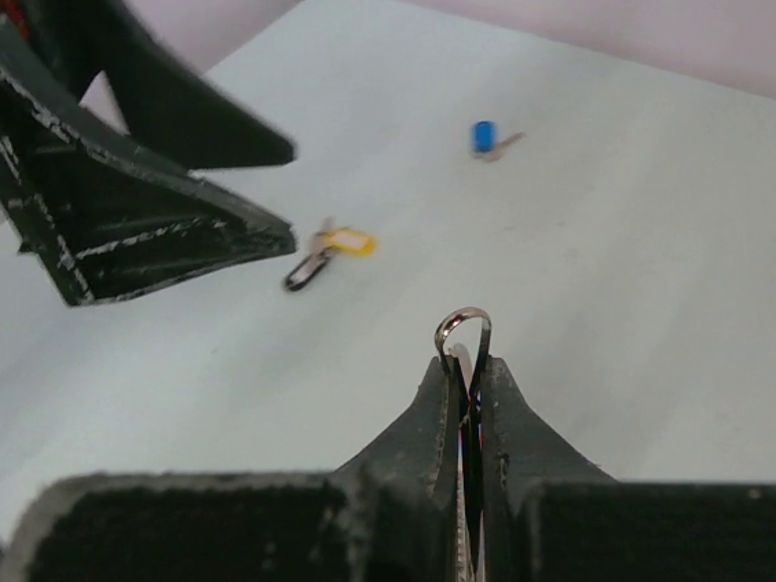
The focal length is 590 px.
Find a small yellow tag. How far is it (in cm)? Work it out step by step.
Pixel: (347, 240)
Endpoints: (326, 234), (374, 248)
Size in pixels = sqrt((374 - 326)**2 + (248 - 234)**2) = 50 px
Actual size ~ 4.8 cm
Distance from the camera = focal length * actual size / size in pixels = 590 * 4.8 / 50 = 56.6 cm
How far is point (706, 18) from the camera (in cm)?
57.8
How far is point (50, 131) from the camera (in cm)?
19.3
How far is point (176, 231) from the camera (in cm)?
22.8
